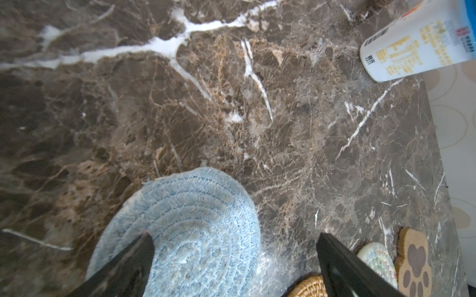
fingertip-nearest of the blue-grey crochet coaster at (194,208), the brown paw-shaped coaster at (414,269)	the blue-grey crochet coaster
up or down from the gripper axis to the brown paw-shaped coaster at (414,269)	down
